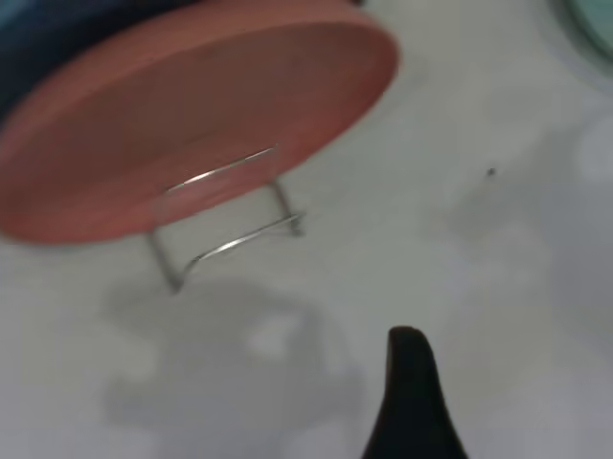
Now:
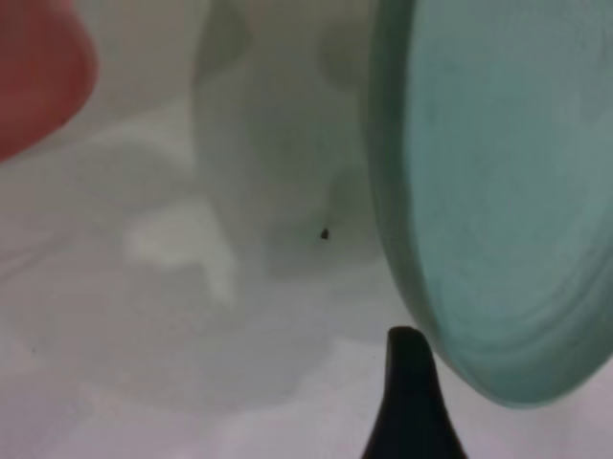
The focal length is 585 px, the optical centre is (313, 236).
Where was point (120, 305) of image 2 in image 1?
[387, 225]
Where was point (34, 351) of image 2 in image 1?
[350, 249]
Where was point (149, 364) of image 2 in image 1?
[406, 256]
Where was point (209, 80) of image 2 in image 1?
[415, 101]
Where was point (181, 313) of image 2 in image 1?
[419, 228]
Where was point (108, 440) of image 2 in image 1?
[392, 296]
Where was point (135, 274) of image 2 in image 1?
[392, 208]
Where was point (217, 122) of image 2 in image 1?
[423, 123]
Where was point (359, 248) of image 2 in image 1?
[519, 184]
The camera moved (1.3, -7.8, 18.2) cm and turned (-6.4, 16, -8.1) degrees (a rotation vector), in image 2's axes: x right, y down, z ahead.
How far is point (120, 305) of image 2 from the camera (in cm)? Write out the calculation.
In image 1: (387, 225)
Lens distortion: small
Without the rotation = (387, 225) rotated by (6.4, -16, 8.1) degrees = (228, 158)
Shift in y = 158 - 305 = -147 px
Pixels from centre = 158 - 236 = -78 px
Depth = (focal length × move down - pixels from centre × move ahead) / shift = (585 × (-7.8) - (-78) × 18.2) / (-147) = (-4563 - (-1419.6)) / (-147) = -3143.4 / (-147) = 21.4 cm
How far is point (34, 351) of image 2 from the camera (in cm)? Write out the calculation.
In image 1: (350, 249)
Lens distortion: small
Without the rotation = (350, 249) rotated by (6.4, -16, 8.1) degrees = (187, 176)
Shift in y = 176 - 351 = -175 px
Pixels from centre = 176 - 236 = -60 px
Depth = (focal length × move down - pixels from centre × move ahead) / shift = (585 × (-7.8) - (-60) × 18.2) / (-175) = (-4563 - (-1092)) / (-175) = -3471 / (-175) = 19.8 cm
